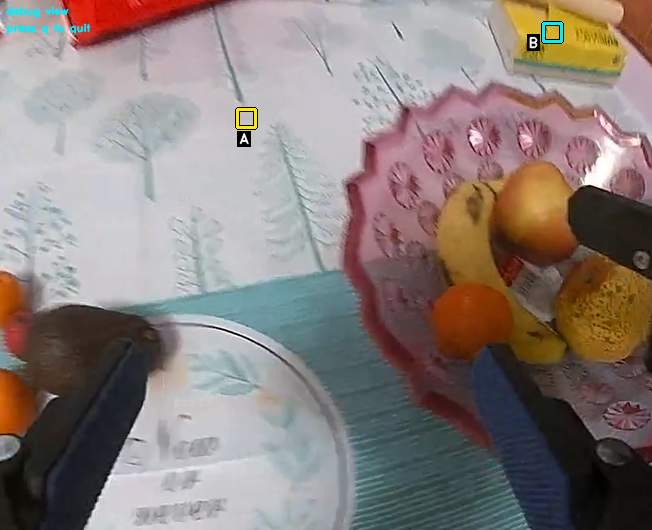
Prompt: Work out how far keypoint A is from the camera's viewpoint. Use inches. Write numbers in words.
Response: sixteen inches

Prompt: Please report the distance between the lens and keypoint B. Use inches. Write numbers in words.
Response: seventeen inches

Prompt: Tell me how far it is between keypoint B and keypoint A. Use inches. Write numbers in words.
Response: twelve inches

